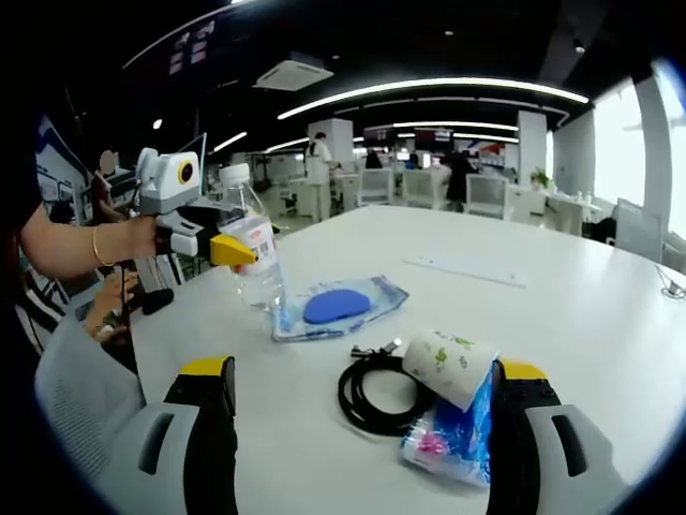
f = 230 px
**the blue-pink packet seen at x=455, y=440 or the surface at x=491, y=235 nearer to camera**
The blue-pink packet seen at x=455, y=440.

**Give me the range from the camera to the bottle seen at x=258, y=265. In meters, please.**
0.220 m.

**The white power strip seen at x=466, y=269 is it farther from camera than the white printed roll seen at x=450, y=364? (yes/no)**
Yes.

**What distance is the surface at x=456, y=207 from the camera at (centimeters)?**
231.2 cm.

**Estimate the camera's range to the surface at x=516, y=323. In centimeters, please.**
29.1 cm.

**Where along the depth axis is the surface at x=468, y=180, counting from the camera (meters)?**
1.956 m.

